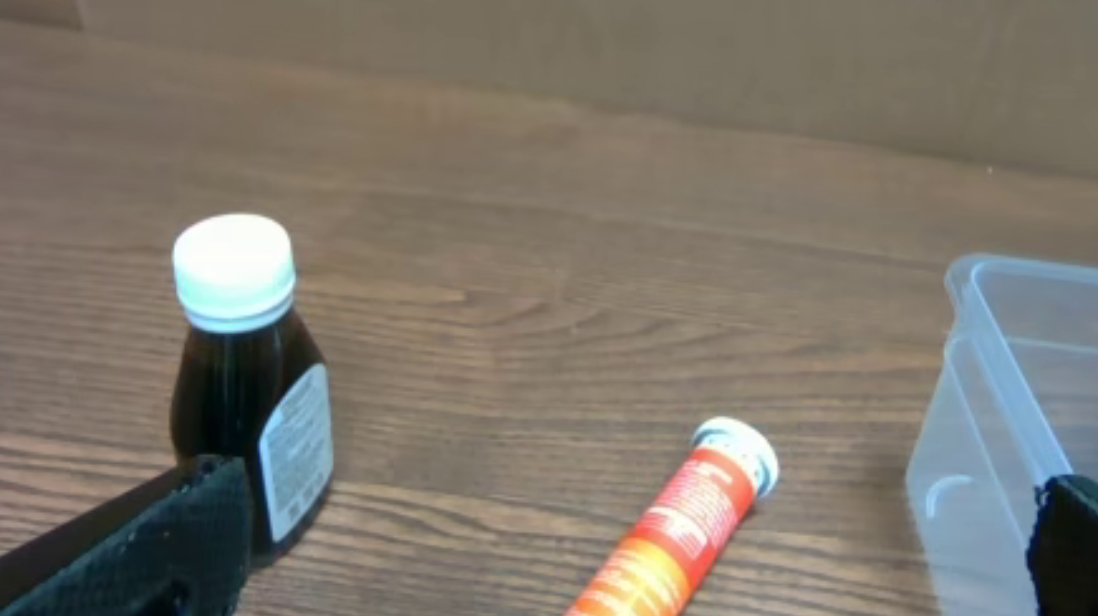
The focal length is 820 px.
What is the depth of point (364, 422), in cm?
31.7
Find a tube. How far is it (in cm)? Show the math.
Pixel: (649, 566)
Edge pixels: (623, 535), (696, 589)
Size in the image = √((696 - 623)² + (589 - 535)²) = 91 px
True size ≈ 2.8 cm
Depth = focal length × true size / size in the image = 820 × 2.8 / 91 = 25.2 cm
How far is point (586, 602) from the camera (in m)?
0.23
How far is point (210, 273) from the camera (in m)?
0.21
